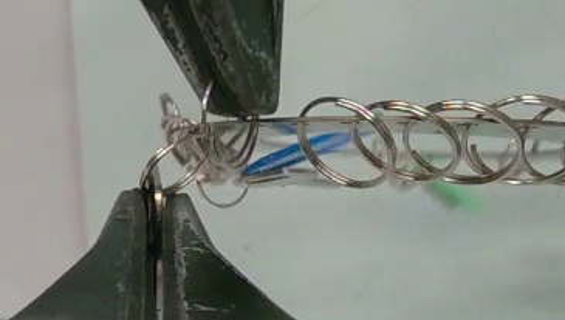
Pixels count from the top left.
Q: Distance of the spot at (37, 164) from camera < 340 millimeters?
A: nope
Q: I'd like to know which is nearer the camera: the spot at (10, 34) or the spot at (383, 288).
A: The spot at (383, 288), I think.
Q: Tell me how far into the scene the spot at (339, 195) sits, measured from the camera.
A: Roughly 502 millimeters from the viewpoint.
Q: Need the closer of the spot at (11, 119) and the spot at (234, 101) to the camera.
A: It's the spot at (234, 101).
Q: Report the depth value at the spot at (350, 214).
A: Roughly 496 millimeters.
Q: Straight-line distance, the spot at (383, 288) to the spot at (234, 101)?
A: I'd say 359 millimeters.
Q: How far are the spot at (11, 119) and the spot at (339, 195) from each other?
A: I get 418 millimeters.
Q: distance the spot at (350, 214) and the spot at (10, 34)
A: 477 millimeters or so.
